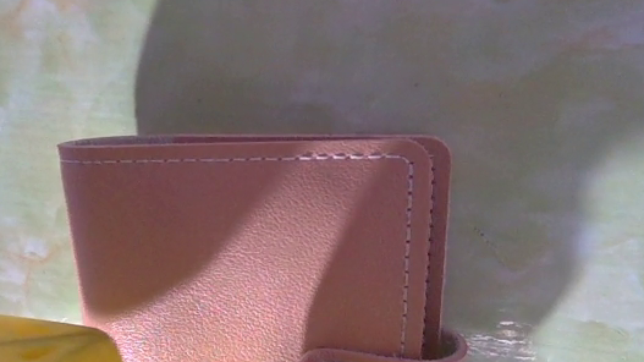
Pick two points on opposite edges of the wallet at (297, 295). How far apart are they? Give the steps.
True size: about 8.1 cm
Opposite edges: (84, 313), (443, 283)
Apparent size = sqrt((443 - 84)^2 + (313 - 283)^2) = 360 px
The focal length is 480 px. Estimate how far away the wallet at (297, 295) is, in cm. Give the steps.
Distance = focal length * true size / apparent size = 480 * 8.1 / 360 = 10.8 cm
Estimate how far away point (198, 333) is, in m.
0.108
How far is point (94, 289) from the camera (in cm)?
10.8
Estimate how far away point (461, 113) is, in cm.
9.3
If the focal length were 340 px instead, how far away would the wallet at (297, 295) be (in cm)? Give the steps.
Distance = focal length * true size / apparent size = 340 * 8.1 / 360 = 7.7 cm
